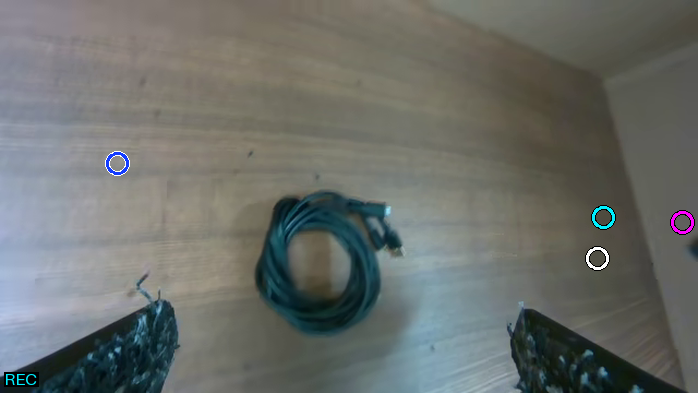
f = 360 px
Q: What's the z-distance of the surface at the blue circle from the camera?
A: 27.2 cm
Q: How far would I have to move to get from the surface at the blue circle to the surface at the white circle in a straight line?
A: 74.4 cm
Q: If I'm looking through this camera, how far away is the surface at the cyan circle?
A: 69.0 cm
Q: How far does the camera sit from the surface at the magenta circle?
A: 73.0 cm
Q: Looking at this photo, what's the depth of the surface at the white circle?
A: 63.9 cm
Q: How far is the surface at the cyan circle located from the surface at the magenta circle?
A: 19.8 cm
